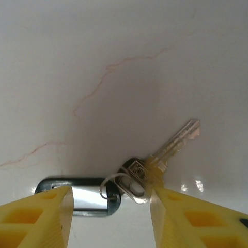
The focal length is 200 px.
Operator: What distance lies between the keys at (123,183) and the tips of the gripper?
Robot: 15 mm.
